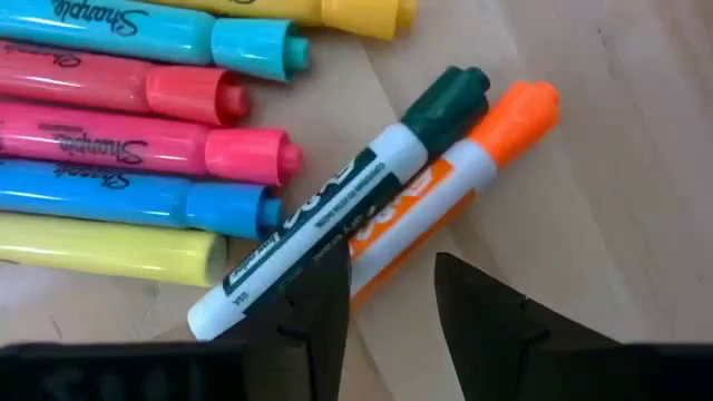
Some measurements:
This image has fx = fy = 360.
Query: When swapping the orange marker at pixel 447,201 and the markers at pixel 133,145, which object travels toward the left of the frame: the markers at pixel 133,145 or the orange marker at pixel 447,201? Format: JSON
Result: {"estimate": "the orange marker"}
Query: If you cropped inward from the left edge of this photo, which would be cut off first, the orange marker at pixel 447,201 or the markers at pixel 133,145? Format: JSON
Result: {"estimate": "the markers"}
